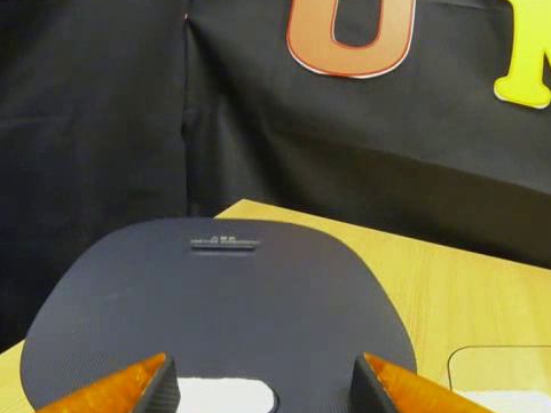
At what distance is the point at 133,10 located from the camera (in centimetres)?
70.4

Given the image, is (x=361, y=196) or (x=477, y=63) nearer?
(x=477, y=63)

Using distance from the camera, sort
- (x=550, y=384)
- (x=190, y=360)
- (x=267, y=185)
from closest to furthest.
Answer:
(x=190, y=360) → (x=550, y=384) → (x=267, y=185)

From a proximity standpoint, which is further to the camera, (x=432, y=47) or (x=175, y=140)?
(x=175, y=140)

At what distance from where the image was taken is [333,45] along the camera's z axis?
2.122ft

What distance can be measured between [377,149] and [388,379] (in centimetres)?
59.3

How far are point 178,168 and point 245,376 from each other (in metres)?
0.83

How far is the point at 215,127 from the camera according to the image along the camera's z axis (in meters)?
0.84

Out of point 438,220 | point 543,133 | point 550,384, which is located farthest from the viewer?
point 438,220

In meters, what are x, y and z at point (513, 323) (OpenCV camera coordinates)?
(0.350, 0.190, 0.426)

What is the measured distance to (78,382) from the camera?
13.0cm

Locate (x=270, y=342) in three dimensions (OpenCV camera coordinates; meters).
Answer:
(-0.002, 0.076, 0.168)

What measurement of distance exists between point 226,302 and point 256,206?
23.66 inches

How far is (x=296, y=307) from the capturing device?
0.20m

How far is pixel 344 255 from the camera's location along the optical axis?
249 millimetres

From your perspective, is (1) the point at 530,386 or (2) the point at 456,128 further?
(2) the point at 456,128

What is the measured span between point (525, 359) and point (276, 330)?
0.40m

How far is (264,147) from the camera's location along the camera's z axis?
784 mm

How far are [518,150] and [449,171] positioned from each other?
0.14m

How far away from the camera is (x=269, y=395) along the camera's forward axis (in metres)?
0.14

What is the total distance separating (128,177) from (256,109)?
0.38m

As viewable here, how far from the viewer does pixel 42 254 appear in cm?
81.4

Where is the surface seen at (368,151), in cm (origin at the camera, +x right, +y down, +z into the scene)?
(17.6, -11.9, 67.0)
